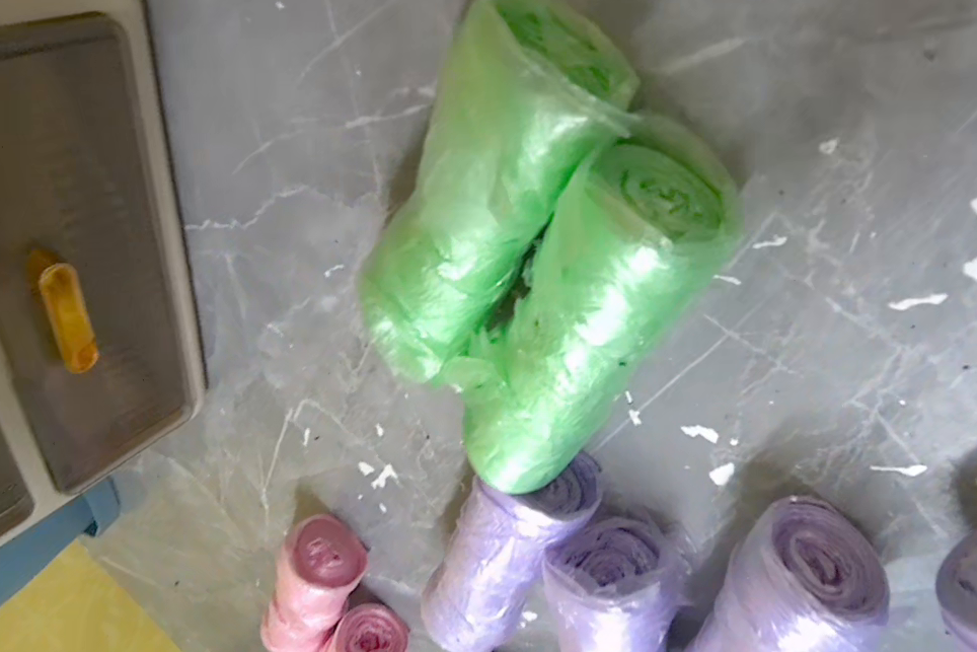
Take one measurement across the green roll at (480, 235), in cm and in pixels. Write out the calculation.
Physical size ≈ 9.8 cm
Edges: (424, 380), (570, 9)
Size in the image = sqrt((570 - 424)^2 + (380 - 9)^2) = 399 px
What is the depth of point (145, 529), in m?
0.548
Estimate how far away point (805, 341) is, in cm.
16.7
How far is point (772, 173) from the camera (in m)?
0.153
